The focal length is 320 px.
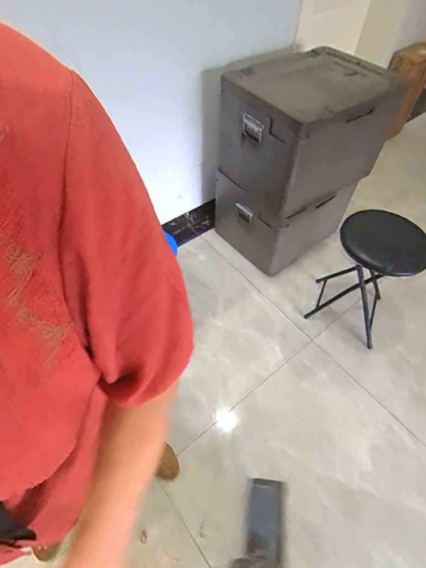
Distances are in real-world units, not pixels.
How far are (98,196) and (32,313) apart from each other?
81mm

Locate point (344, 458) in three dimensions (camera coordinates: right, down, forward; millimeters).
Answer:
(443, 589, 1072)

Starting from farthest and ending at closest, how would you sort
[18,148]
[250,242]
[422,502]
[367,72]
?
[250,242]
[367,72]
[422,502]
[18,148]

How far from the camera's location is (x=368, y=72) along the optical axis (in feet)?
3.774

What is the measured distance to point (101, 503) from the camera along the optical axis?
12.15 inches

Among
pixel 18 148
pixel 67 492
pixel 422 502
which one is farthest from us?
pixel 422 502

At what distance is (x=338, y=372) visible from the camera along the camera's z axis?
4.155ft

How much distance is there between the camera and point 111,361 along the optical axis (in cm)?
25.8

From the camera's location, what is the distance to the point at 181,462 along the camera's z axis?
3.548ft

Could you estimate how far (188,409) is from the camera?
46.18 inches

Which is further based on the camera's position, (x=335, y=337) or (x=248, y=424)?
(x=335, y=337)

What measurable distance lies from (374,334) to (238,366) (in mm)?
603

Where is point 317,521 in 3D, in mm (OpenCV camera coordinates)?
(317, 723, 968)

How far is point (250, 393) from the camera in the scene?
3.977 feet

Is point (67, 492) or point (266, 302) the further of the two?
point (266, 302)

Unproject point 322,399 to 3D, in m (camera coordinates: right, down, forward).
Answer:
(0.414, 0.438, 1.203)

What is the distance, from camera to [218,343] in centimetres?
132.4

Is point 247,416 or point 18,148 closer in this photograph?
point 18,148

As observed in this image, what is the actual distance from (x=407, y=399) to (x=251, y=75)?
1340mm

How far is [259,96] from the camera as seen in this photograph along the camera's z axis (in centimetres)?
108.3

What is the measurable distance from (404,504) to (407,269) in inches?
28.60

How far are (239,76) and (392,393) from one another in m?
1.326

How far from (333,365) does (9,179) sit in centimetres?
132.6
